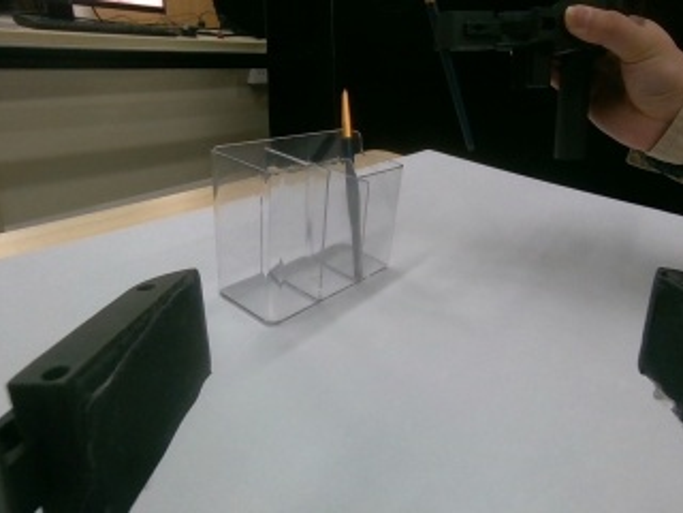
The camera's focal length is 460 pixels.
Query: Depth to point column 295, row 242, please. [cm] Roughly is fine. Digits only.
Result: 28
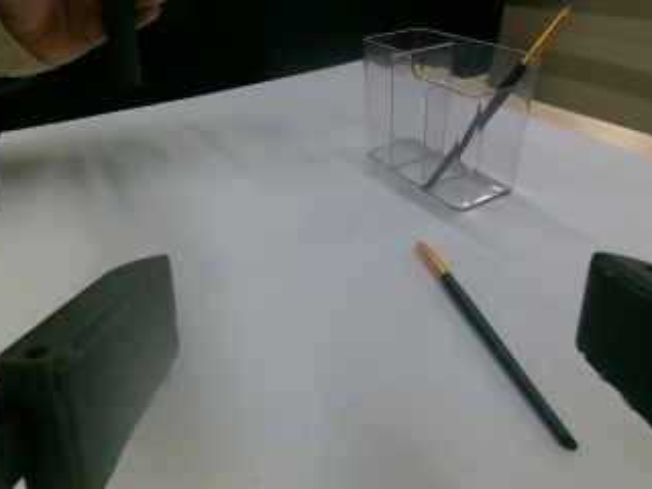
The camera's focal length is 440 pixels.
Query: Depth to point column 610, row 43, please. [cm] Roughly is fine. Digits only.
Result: 129
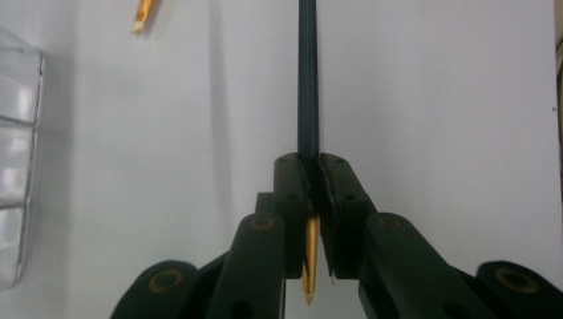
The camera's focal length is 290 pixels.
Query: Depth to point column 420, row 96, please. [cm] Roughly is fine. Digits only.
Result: 17
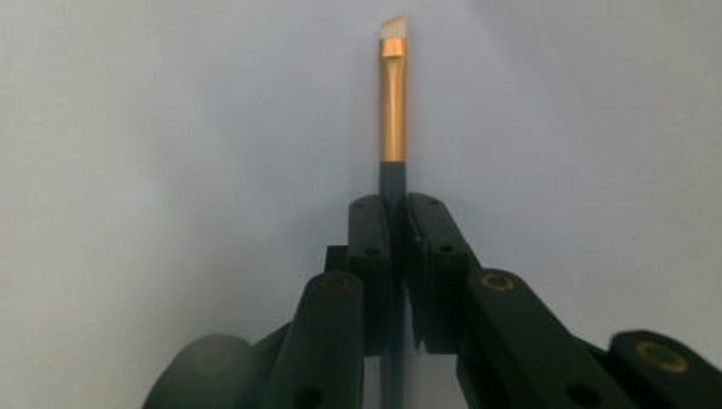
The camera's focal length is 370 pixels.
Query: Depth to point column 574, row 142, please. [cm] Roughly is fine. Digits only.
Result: 11
